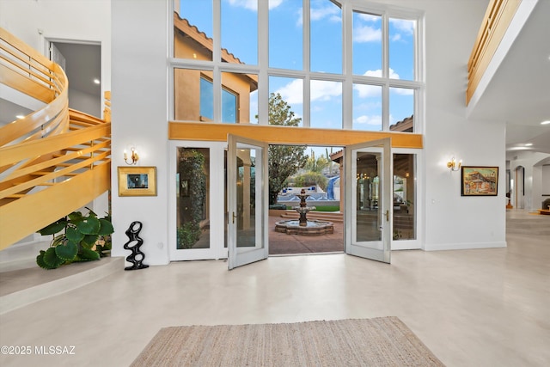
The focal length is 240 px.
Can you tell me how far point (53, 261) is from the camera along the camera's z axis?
373 cm

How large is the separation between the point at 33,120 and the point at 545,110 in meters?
10.3

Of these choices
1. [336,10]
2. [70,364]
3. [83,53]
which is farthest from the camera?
[83,53]

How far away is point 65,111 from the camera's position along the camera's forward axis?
193 inches

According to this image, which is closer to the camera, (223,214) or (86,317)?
(86,317)

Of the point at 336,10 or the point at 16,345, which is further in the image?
the point at 336,10

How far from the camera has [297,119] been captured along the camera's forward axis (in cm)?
556

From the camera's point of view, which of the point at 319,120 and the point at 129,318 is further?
the point at 319,120

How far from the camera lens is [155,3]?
455cm

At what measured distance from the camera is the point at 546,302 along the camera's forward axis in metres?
2.98

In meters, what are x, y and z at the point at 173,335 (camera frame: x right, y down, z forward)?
(-0.99, 1.47, 2.30)

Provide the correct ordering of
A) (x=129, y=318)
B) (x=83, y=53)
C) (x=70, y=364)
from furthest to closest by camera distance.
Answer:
(x=83, y=53) > (x=129, y=318) > (x=70, y=364)

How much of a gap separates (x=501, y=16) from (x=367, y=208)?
4121 mm

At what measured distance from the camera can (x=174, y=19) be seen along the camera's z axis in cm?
486

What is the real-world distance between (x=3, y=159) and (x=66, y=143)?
3.28ft

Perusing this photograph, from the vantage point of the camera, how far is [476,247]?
5.68 meters

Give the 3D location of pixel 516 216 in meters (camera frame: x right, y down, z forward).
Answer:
(9.30, 1.26, 9.14)

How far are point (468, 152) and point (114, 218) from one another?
7.85 m

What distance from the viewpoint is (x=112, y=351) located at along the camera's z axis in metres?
2.10

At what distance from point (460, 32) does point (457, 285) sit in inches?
230

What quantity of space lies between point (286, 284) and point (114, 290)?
248cm

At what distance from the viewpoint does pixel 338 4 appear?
18.1 ft

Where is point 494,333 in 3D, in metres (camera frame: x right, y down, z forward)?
(2.19, 1.49, 2.37)
